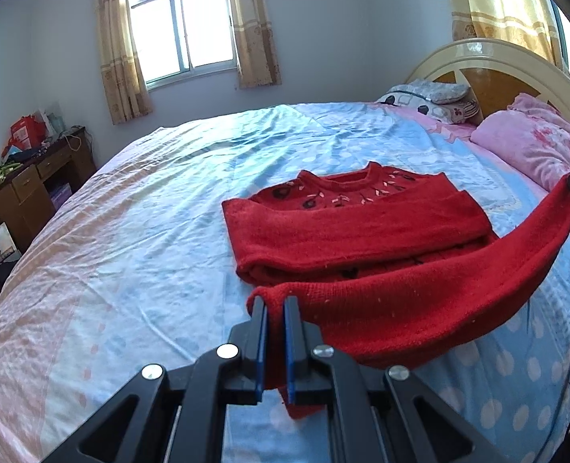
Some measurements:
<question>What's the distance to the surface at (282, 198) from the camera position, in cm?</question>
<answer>It's 39.2 cm away.</answer>
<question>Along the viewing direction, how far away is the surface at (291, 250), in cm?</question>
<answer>It's roughly 27.5 cm from the lens.</answer>
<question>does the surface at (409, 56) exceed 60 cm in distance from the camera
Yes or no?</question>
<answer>Yes.</answer>
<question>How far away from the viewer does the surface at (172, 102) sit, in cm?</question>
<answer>Close to 173.4 cm.</answer>
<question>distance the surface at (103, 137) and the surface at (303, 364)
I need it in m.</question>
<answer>About 2.494 m apart.</answer>
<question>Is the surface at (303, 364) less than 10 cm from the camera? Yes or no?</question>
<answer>Yes.</answer>
